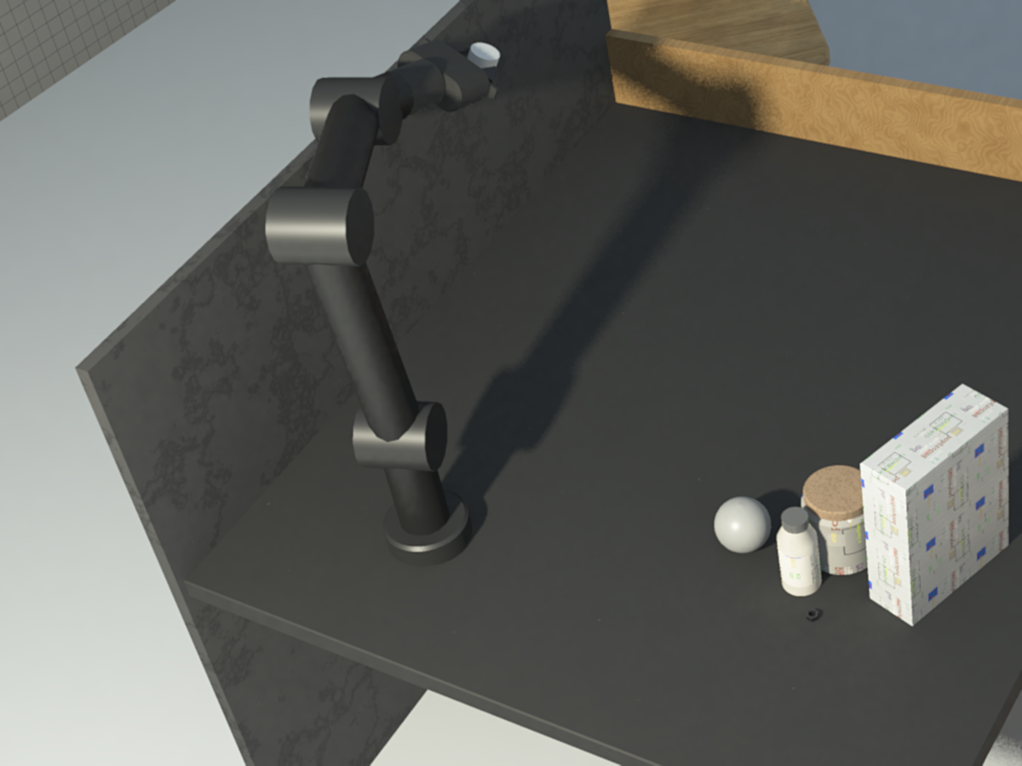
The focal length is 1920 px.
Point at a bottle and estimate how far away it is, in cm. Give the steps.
Pixel: (798, 553)
Opposite edges: (778, 553), (817, 549)
Apparent size = sqrt((817 - 778)^2 + (553 - 549)^2) = 39 px
True size: about 4.4 cm
Distance from the camera = focal length * true size / apparent size = 1920 * 4.4 / 39 = 216.6 cm
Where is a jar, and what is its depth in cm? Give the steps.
Pixel: (837, 518)
Opposite edges: (829, 467), (837, 574)
Apparent size = sqrt((837 - 829)^2 + (574 - 467)^2) = 107 px
True size: about 12.5 cm
Distance from the camera = focal length * true size / apparent size = 1920 * 12.5 / 107 = 224.3 cm
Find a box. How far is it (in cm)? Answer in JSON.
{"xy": [936, 503], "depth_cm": 207.6}
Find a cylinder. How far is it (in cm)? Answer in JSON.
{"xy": [484, 55], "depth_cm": 250.8}
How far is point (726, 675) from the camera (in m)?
2.157
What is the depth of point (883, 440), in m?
2.391
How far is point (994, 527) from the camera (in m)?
2.186
